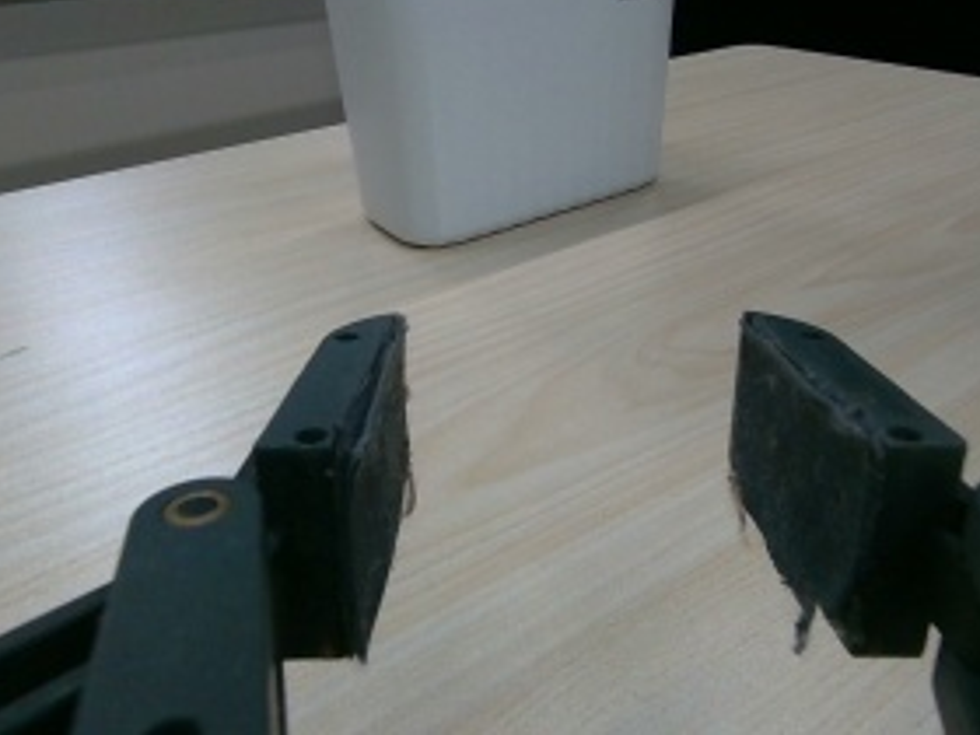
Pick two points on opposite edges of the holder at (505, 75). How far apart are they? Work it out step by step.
Physical size ~ 14.4 cm
Edges: (344, 103), (668, 69)
Size in pixels = sqrt((668 - 344)**2 + (103 - 69)**2) = 326 px
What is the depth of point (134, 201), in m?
0.388
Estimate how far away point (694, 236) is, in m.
0.321
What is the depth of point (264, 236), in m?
0.341
